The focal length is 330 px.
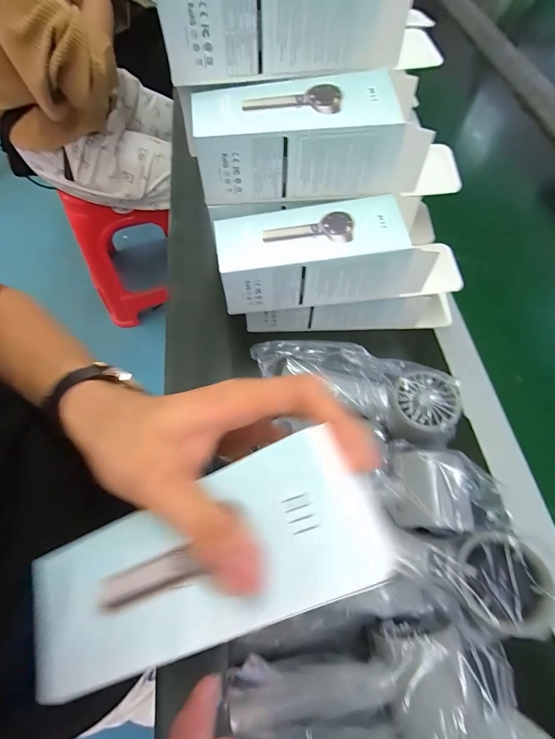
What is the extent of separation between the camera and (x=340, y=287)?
0.987ft

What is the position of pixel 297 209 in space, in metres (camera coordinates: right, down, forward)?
(0.018, -0.141, 0.291)

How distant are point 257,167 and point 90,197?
29.81 inches

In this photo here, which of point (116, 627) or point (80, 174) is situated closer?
point (116, 627)

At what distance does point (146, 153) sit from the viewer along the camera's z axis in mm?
805

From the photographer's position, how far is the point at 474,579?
0.745 ft

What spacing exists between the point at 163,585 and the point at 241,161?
28.4 cm

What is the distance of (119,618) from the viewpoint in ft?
0.466

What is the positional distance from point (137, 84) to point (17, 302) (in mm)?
942

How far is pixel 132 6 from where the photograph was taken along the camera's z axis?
70.1 centimetres

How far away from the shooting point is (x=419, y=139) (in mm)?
265

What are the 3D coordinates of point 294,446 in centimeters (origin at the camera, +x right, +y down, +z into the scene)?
(0.7, 3.2, 13.6)

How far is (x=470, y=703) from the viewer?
0.186 metres

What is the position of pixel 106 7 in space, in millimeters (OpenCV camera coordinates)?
(-296, -626, 570)

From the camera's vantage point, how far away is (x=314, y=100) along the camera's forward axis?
0.254 m

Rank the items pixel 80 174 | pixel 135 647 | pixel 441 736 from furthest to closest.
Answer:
pixel 80 174 → pixel 441 736 → pixel 135 647

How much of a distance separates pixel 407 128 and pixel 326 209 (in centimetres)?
8.1

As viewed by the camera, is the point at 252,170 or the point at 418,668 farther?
the point at 252,170

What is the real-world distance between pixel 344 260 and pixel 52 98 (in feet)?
2.334

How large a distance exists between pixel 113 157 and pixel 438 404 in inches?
35.04

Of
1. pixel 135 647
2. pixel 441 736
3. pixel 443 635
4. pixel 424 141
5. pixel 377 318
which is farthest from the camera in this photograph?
pixel 377 318

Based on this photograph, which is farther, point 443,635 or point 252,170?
point 252,170

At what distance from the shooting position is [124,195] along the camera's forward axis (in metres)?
0.804
